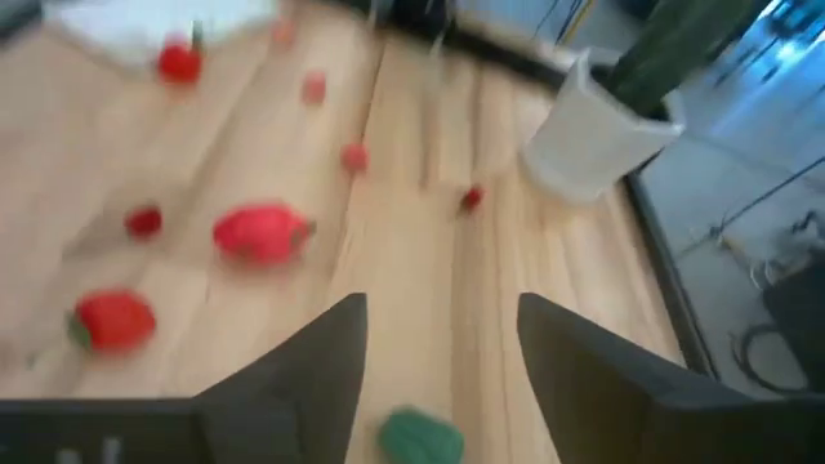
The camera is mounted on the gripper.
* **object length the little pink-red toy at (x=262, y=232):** 74 mm
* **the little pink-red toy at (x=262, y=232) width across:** 45 mm
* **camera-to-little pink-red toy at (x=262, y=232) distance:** 312 mm
